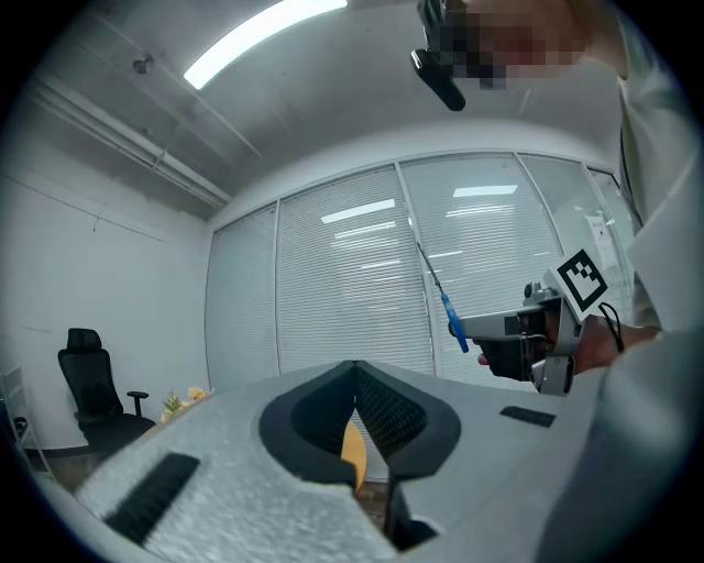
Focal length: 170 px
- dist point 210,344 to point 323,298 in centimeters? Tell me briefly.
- Close to 144.9 centimetres.
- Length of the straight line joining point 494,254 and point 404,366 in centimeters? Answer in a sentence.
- It's about 90.1 centimetres.
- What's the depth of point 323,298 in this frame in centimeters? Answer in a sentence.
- Its depth is about 112.2 centimetres.
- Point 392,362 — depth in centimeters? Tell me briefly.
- Estimated at 92.6 centimetres.
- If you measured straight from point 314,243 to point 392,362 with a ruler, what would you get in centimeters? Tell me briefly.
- Best guess: 98.7 centimetres.
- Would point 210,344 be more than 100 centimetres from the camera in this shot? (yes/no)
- yes
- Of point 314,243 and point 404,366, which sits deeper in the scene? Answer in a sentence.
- The farther one is point 314,243.
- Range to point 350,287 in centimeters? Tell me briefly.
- Maybe 108.4 centimetres.
